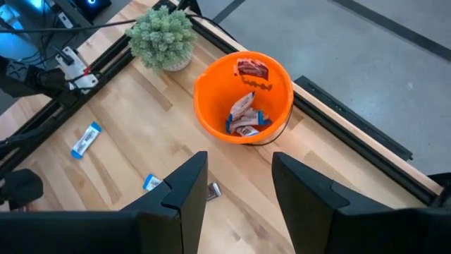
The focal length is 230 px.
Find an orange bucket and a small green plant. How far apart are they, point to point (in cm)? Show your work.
Orange bucket: at (223, 85), depth ~ 46.2 cm
Small green plant: at (162, 35), depth ~ 48.2 cm
Difference across the image ~ 16.8 cm
Depth difference = 48.2 - 46.2 = 2.0 cm
Straight-line distance = sqrt(difference across the image**2 + depth difference**2) = sqrt(16.8**2 + 2.0**2) = 16.9 cm
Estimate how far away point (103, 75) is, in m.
0.63
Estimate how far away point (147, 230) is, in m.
0.04
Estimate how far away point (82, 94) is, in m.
0.62
